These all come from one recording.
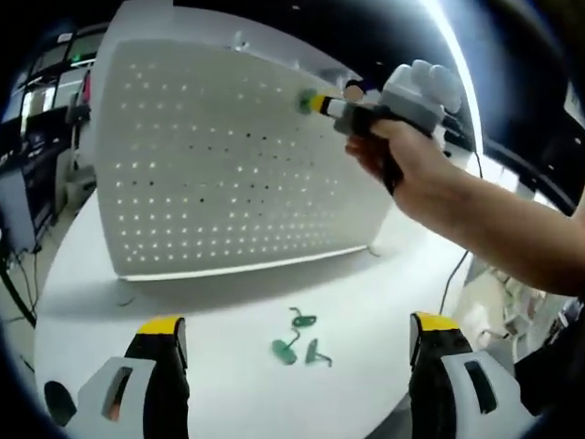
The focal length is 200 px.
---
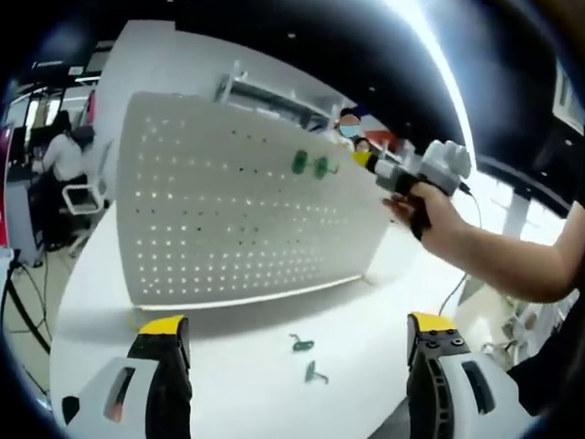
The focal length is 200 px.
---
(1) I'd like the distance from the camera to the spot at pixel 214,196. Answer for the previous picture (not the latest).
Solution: The depth is 28.2cm.
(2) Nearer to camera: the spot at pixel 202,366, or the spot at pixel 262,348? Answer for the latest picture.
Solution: The spot at pixel 202,366, I think.
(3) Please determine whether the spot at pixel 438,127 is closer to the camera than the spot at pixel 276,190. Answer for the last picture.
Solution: no
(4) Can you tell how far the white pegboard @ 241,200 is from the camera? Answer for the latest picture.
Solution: That's 31.9cm.
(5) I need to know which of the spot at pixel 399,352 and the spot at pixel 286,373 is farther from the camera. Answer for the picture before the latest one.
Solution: That's the spot at pixel 399,352.
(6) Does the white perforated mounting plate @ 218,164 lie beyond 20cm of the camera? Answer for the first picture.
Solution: yes
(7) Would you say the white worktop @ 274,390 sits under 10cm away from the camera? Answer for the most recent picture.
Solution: no
